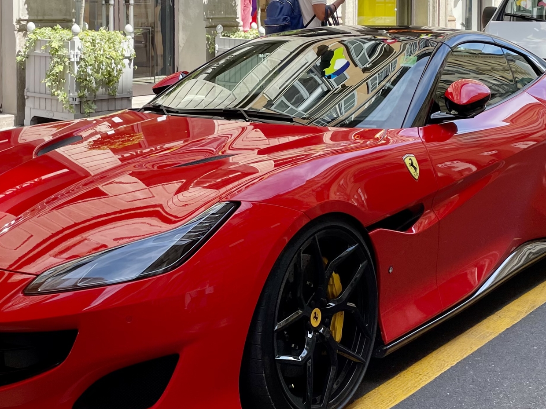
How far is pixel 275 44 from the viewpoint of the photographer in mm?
4837

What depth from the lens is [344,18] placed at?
15726mm

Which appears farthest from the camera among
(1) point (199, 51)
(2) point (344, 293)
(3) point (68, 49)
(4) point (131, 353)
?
(1) point (199, 51)

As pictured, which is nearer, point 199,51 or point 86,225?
point 86,225

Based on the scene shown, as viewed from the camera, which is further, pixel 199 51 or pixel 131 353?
pixel 199 51

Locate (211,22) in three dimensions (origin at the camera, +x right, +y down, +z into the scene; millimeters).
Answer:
(-764, -2267, 12620)

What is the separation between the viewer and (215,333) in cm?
296

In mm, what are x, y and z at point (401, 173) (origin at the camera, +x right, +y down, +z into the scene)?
(476, -114, 3771)

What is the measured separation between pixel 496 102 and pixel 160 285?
246 centimetres

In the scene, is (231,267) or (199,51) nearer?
(231,267)

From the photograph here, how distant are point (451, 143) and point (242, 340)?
1.54 meters

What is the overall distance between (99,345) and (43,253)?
334 mm

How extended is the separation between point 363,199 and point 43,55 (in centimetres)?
710

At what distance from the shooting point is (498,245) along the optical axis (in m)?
4.52

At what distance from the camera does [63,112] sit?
9.69 meters

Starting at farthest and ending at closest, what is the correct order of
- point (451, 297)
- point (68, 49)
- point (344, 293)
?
point (68, 49)
point (451, 297)
point (344, 293)

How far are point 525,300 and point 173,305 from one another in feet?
8.37

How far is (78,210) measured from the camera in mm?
3144

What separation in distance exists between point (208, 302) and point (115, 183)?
64 cm

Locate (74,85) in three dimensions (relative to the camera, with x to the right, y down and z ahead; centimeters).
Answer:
(-188, -113, 961)

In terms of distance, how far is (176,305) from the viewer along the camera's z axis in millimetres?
2883

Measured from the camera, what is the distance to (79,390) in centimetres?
286

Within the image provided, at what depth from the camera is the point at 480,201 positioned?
4297mm
